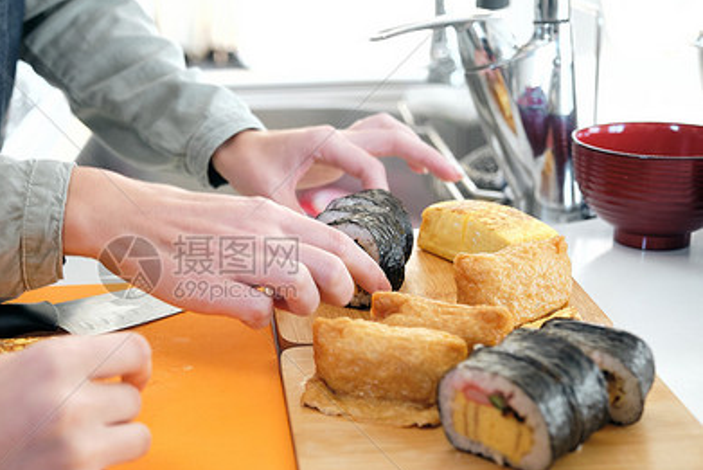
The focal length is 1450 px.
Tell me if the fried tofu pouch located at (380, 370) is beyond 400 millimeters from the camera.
Yes
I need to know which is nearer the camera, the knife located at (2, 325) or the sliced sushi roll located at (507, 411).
That would be the sliced sushi roll.
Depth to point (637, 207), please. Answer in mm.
Its depth is about 876 millimeters.
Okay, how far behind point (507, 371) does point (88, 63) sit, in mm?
by 402 millimeters
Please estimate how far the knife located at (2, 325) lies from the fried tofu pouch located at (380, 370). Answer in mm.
204 millimeters or so.
